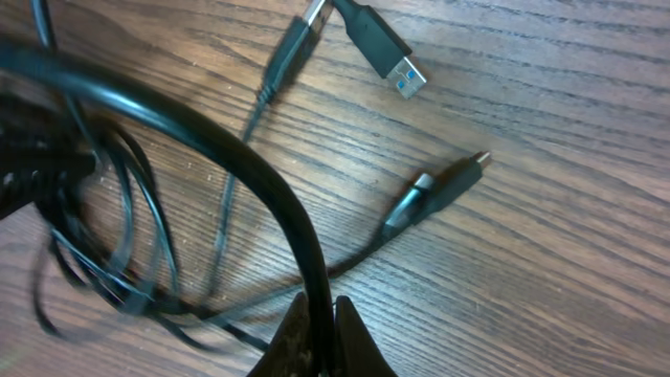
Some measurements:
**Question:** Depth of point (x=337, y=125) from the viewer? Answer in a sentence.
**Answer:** Seen from the camera, point (x=337, y=125) lies at a depth of 15.2 centimetres.

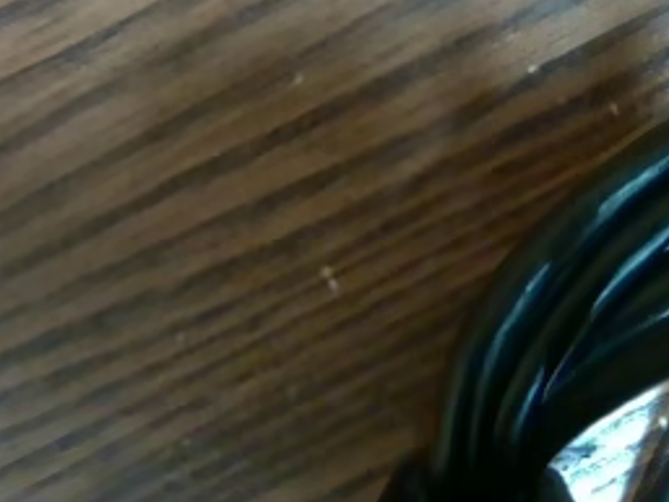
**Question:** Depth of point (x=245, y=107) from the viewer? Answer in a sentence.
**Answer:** Seen from the camera, point (x=245, y=107) lies at a depth of 8.7 centimetres.

